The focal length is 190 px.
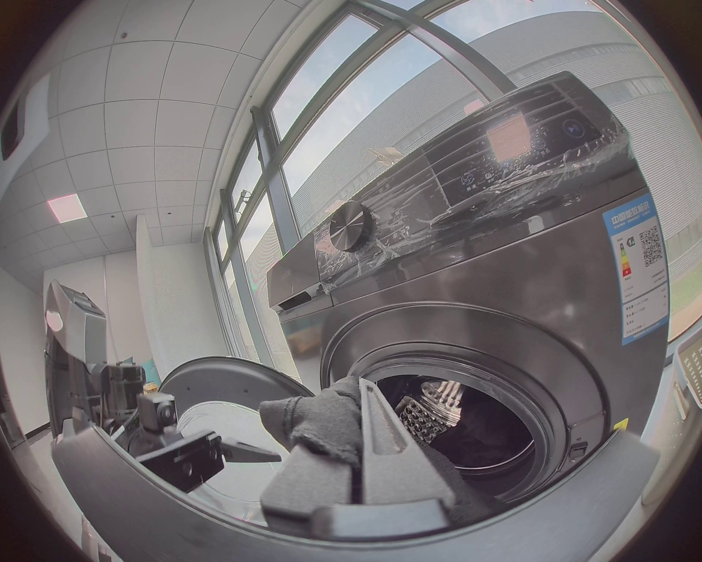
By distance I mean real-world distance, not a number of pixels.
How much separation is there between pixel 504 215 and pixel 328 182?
1.250m

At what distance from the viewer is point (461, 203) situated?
0.138 metres

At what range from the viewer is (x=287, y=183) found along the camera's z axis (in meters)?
1.500

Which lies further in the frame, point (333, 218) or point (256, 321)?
point (256, 321)

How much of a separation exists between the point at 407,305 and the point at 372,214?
107 millimetres

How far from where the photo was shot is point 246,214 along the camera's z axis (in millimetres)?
2086

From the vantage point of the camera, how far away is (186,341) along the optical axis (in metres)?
2.622

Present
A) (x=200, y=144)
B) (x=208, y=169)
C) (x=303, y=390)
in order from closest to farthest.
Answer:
(x=303, y=390) → (x=200, y=144) → (x=208, y=169)

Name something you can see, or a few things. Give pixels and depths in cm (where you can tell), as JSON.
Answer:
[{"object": "cloth", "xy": [321, 418]}, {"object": "drum", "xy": [469, 431], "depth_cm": 30.1}]

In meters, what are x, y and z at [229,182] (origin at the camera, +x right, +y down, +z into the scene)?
(-1.920, -1.520, 2.454)

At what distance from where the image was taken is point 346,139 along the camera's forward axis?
103.4 centimetres

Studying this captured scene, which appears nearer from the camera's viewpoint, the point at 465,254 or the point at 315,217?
the point at 465,254

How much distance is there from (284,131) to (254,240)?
1235 millimetres

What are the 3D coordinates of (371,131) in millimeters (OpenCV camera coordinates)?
(105, -839, 908)

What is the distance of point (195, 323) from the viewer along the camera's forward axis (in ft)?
9.290

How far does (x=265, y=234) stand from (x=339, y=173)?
1117mm

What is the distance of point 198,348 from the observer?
2718mm

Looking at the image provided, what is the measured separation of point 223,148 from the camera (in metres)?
1.850
